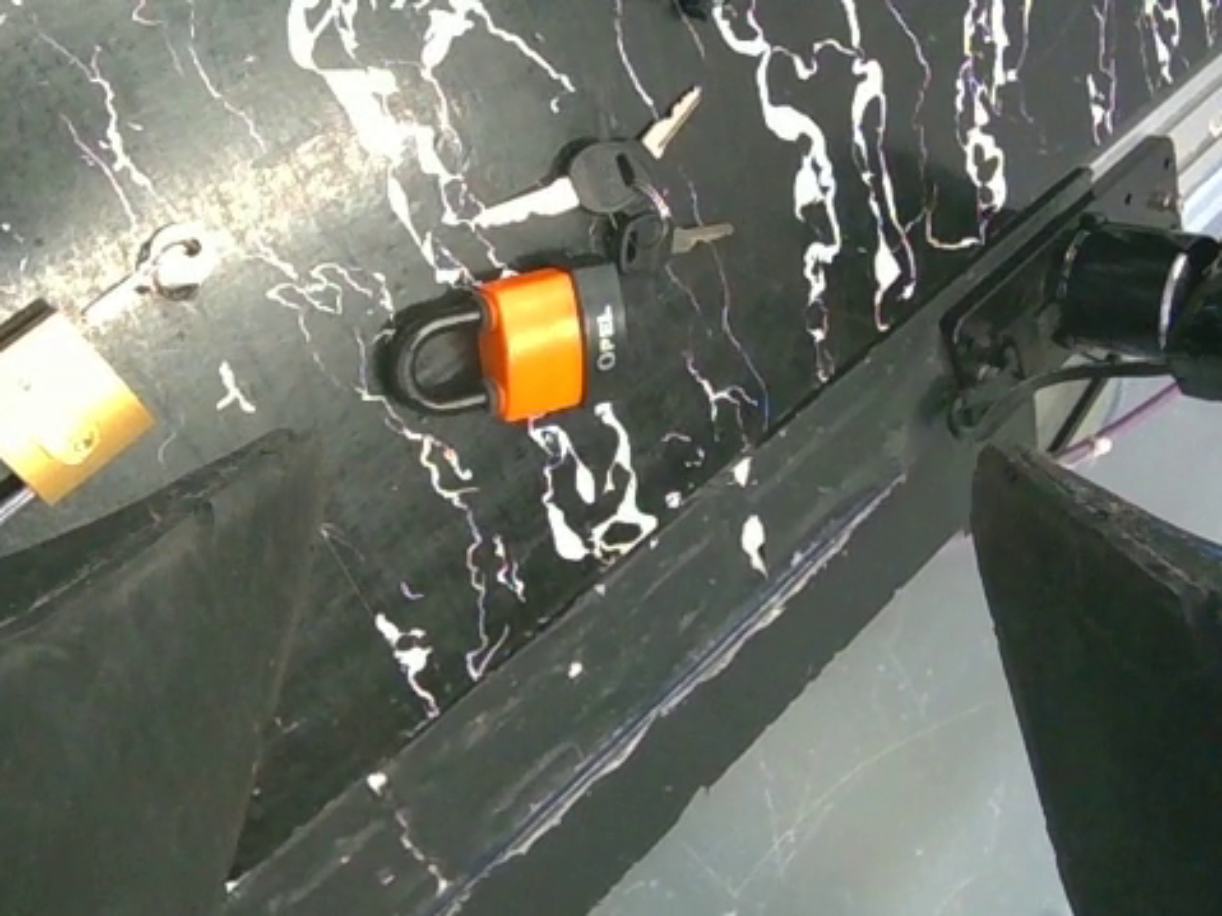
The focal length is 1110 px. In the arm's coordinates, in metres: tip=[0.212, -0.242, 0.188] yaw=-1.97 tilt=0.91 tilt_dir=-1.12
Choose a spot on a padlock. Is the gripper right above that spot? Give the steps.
Padlock: at (29, 391)
Going straight down, the gripper lands at: (198, 268)
Gap right in the picture ≈ -0.043 m
Gap up in the picture ≈ -0.022 m
Picture right, in the arm's axes = (cos(yaw), sin(yaw)) = (cos(-1.97), sin(-1.97)) = (-0.389, -0.921)
Picture up, in the arm's axes = (-sin(yaw), cos(yaw)) = (0.921, -0.389)
Move = gap right · picture right + gap up · picture up = -0.043 · (-0.389, -0.921) + (-0.022) · (0.921, -0.389) = (-0.004, 0.048) m
Target = tip + move = (0.212, -0.242) + (-0.004, 0.048) = (0.208, -0.194) m
Length of the move = √((-0.004)² + 0.048²) = 0.048 m
Lined up (within 0.02 m)? 0.048 ≥ 0.02, so no
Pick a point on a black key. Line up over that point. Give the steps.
Black key: at (608, 169)
Going straight down, the gripper lands at: (198, 268)
Gap right in the picture ≈ 0.125 m
Gap up in the picture ≈ 0.017 m
Picture right, in the arm's axes = (cos(yaw), sin(yaw)) = (cos(-1.97), sin(-1.97)) = (-0.389, -0.921)
Picture up, in the arm's axes = (-sin(yaw), cos(yaw)) = (0.921, -0.389)
Move = gap right · picture right + gap up · picture up = 0.125 · (-0.389, -0.921) + 0.017 · (0.921, -0.389) = (-0.033, -0.122) m
Target = tip + move = (0.212, -0.242) + (-0.033, -0.122) = (0.179, -0.364) m
Length of the move = √((-0.033)² + (-0.122)²) = 0.126 m
Lined up before moving (within 0.02 m)? 0.126 ≥ 0.02, so no
